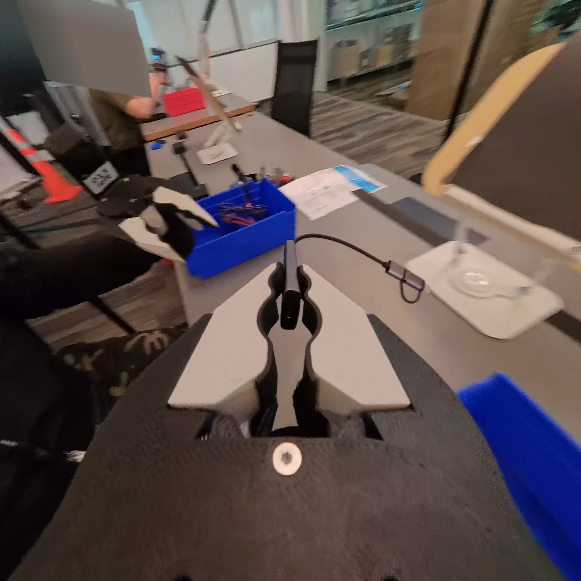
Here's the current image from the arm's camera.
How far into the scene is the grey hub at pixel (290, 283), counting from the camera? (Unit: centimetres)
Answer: The depth is 11.9 centimetres.
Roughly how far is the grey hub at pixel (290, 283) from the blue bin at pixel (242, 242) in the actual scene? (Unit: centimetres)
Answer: It comes to 48.5 centimetres.
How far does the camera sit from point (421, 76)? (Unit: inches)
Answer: The depth is 110.3 inches.
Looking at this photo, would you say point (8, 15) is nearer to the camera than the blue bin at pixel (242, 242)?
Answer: no
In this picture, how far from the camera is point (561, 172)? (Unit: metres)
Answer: It's 0.322 metres away.
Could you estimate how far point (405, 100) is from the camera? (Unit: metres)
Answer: Maybe 3.178 metres.
